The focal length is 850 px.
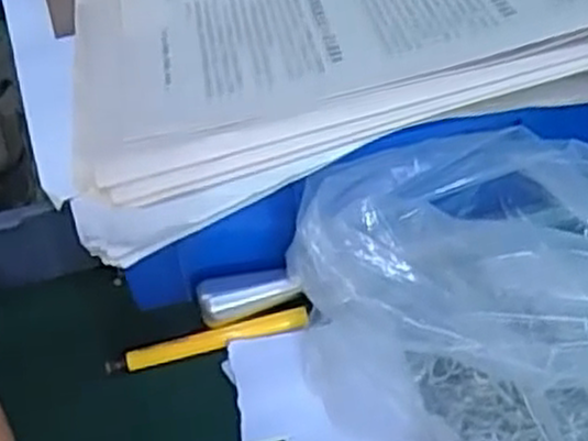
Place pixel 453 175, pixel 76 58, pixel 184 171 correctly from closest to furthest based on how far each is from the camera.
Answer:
pixel 184 171
pixel 453 175
pixel 76 58

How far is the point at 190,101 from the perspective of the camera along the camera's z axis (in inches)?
13.51

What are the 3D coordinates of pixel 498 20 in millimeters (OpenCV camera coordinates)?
(85, -83, 343)

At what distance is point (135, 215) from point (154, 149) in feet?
0.09

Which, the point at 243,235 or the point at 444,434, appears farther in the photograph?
the point at 243,235

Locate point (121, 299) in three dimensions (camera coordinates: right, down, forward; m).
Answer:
(-0.084, 0.038, 0.426)

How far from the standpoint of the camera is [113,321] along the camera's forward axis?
16.41 inches

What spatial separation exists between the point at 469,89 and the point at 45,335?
0.23 m

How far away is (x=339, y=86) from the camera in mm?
335

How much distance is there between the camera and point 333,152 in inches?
12.72

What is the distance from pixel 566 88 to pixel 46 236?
0.781 ft

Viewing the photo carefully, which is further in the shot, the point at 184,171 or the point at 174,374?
the point at 174,374

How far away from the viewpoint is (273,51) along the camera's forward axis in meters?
0.37

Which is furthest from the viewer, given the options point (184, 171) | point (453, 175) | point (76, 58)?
point (76, 58)

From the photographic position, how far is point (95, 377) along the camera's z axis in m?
0.39

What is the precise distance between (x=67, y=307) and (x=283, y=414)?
0.411ft

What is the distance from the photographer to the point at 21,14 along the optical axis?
0.43 metres

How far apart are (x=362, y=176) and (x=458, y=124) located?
48mm

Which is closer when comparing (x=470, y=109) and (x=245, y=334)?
(x=470, y=109)

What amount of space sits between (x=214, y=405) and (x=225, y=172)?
11.0 centimetres

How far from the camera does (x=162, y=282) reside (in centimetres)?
41.1

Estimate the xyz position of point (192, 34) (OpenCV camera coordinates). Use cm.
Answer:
(-4.6, -8.5, 38.4)

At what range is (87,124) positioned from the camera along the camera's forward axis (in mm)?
352
